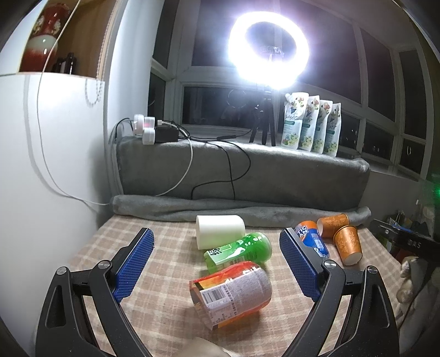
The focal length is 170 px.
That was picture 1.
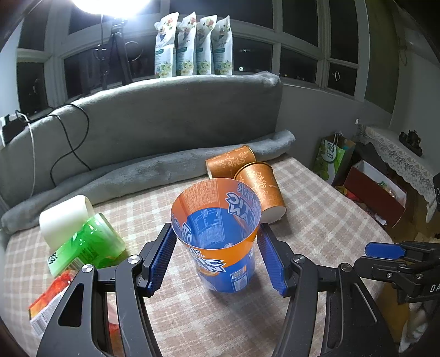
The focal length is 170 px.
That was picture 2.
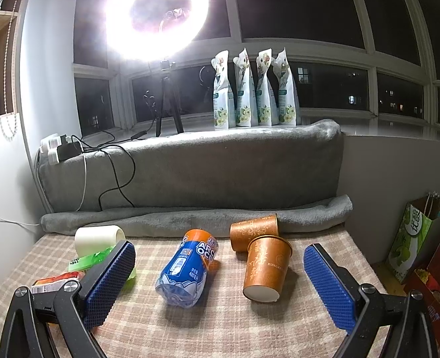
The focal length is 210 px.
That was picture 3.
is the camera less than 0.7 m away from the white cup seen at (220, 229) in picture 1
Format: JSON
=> {"answer": true}
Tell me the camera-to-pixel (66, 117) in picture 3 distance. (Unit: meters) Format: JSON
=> {"answer_m": 0.625}
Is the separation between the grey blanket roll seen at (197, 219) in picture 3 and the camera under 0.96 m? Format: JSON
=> {"answer": true}
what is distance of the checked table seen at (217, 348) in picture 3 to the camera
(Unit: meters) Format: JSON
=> {"answer_m": 0.189}
